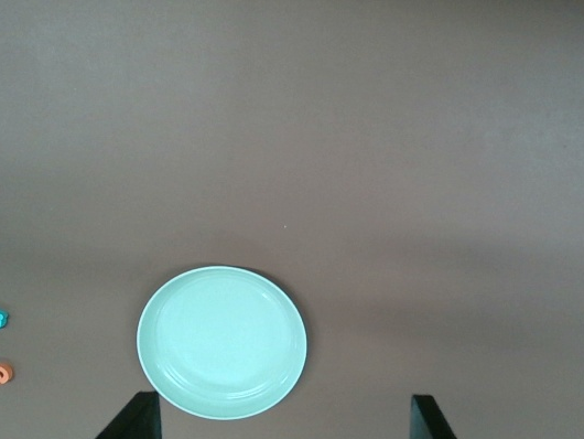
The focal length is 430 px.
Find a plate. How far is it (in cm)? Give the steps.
Location: (220, 334)
Opposite edges: (137, 342), (305, 342)
Apparent size = 305 - 137 = 168 px
Real size ≈ 19.8 cm
Distance from the camera = focal length × real size / apparent size = 430 × 19.8 / 168 = 50.7 cm
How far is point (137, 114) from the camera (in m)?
0.46
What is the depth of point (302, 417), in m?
0.56
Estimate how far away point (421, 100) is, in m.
0.46
